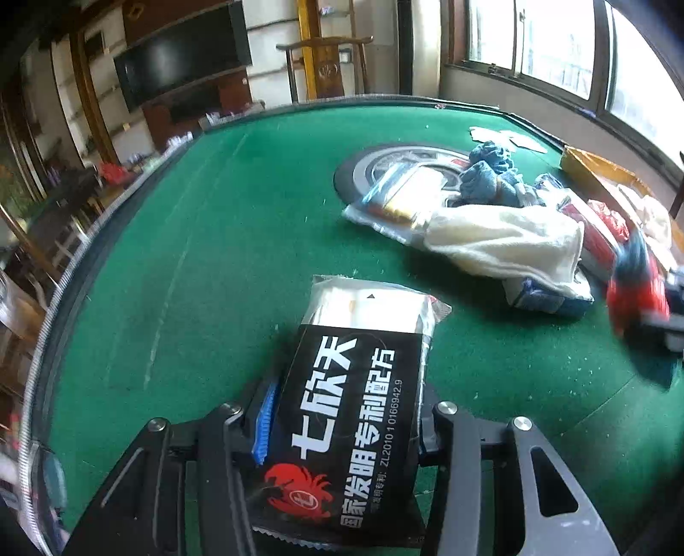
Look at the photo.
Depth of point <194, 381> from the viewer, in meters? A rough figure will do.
About 0.13 meters from the camera.
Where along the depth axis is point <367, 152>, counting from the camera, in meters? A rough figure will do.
The depth is 0.30 meters.
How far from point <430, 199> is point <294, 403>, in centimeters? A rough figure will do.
Straight line: 18 centimeters.
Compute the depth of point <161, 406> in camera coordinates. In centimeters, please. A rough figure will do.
12 centimeters from the camera.
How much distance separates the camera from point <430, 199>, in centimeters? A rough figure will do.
It's roughly 19 centimeters from the lens.
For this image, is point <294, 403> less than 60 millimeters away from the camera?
no
